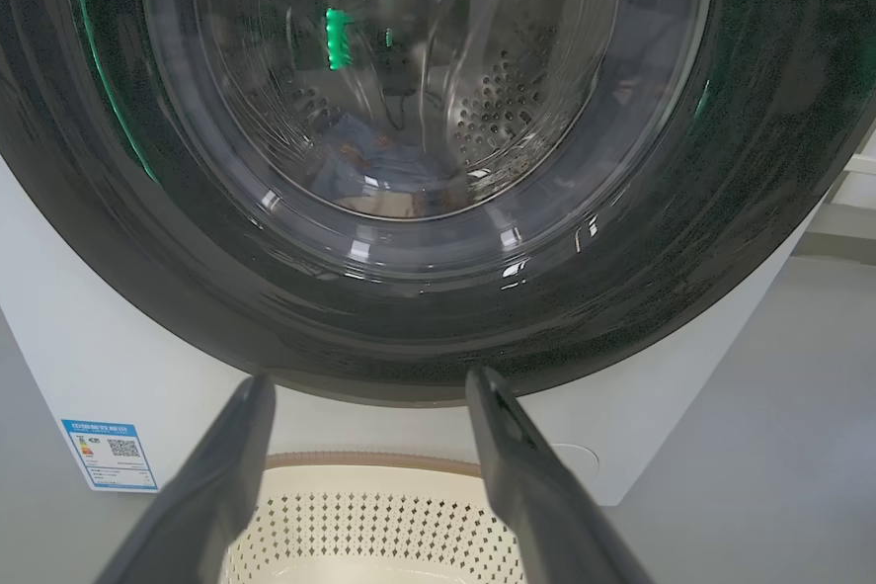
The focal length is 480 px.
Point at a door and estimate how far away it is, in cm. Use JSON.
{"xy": [643, 279], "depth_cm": 30.3}
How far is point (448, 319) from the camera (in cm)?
33.9
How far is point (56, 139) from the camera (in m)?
0.253
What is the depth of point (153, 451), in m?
0.461
